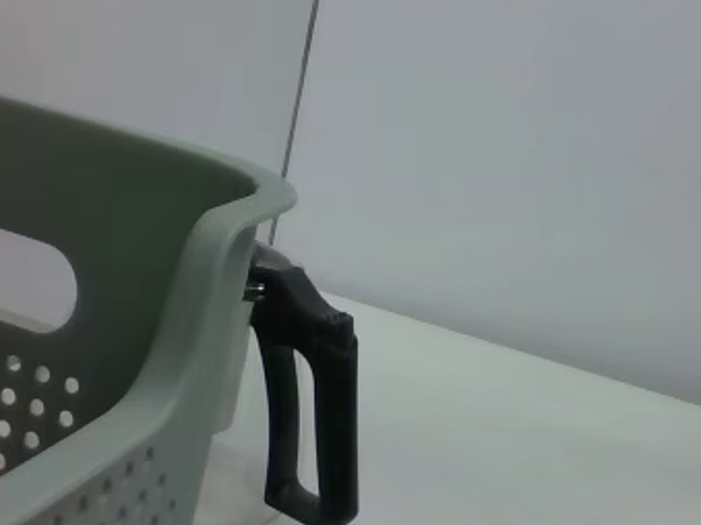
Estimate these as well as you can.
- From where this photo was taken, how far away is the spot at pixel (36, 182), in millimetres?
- 350 millimetres.
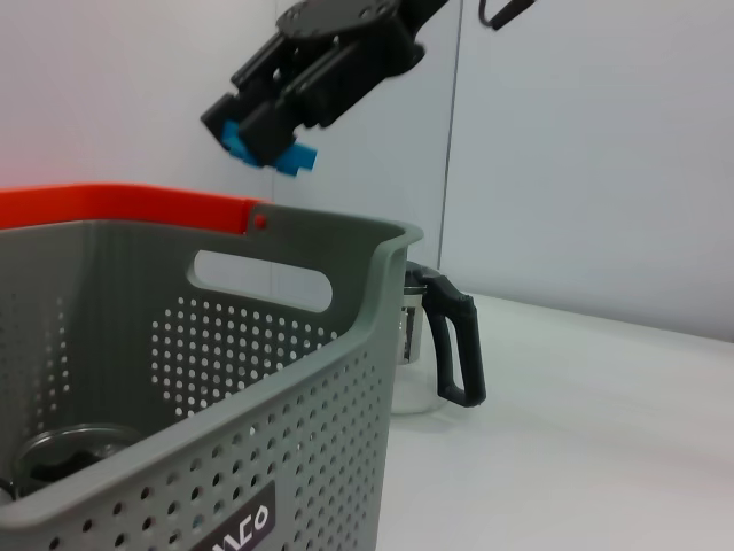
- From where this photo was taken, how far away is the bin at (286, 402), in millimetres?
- 266 millimetres.
